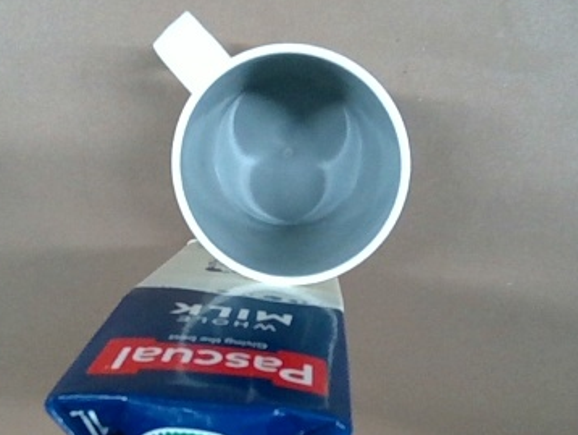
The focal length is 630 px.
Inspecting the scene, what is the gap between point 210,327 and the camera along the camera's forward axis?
16.3 cm

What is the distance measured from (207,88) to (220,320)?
8.4 centimetres

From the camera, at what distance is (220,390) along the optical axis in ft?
0.43

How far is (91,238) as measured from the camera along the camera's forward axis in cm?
31.9

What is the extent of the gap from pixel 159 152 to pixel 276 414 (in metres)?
0.21

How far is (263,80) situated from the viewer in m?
0.29

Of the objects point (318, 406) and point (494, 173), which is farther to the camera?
point (494, 173)

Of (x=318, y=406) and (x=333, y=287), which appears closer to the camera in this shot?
(x=318, y=406)

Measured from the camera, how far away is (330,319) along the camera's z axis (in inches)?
7.08

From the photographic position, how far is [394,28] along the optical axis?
11.90 inches

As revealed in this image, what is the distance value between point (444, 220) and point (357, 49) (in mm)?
92

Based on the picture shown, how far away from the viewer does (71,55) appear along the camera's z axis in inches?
11.96

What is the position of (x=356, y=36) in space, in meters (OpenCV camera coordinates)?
(0.030, -0.083, 0.303)

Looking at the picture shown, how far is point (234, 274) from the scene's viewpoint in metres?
0.22

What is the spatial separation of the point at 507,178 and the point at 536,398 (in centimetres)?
11.8

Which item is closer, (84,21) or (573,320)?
(84,21)

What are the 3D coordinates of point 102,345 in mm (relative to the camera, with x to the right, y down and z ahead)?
(-46, 31, 149)
